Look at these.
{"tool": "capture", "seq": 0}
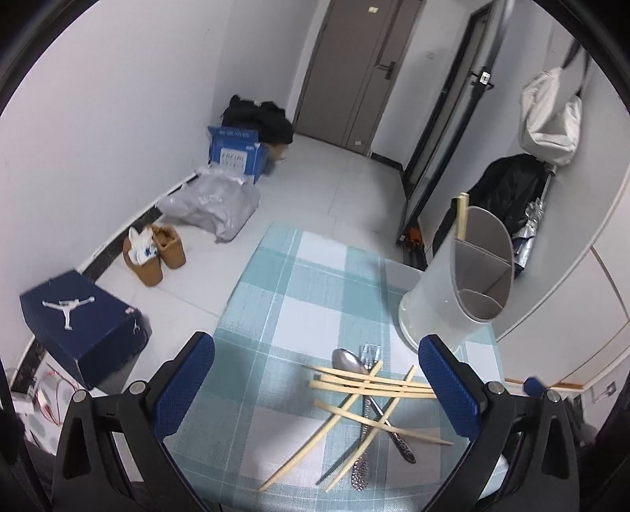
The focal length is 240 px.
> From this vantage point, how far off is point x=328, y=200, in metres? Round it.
1.40
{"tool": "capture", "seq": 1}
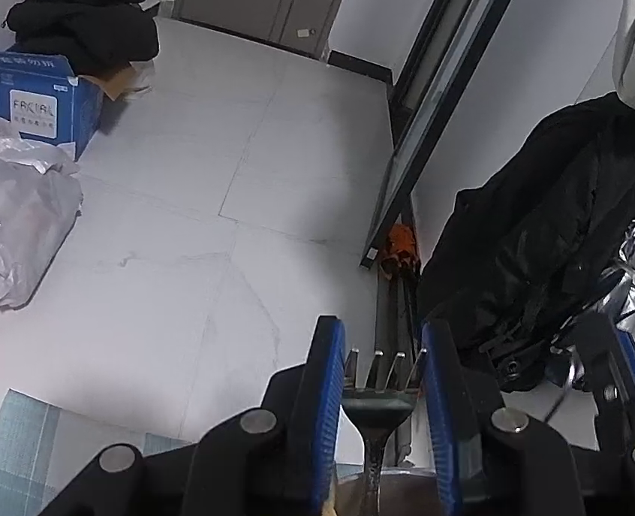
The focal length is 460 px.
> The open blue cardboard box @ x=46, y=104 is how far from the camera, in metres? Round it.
1.02
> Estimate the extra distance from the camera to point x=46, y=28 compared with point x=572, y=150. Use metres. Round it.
0.42
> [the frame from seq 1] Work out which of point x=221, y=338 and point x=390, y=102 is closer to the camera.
point x=221, y=338
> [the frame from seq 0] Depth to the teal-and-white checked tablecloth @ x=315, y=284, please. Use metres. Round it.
0.33
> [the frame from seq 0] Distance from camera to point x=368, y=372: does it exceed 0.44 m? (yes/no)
no
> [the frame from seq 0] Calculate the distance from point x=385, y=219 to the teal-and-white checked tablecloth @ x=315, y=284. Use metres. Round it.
1.23
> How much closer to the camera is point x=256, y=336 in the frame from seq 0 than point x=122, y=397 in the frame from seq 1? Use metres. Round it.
0.53
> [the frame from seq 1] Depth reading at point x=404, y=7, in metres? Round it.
2.07
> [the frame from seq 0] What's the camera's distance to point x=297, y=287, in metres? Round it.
0.32
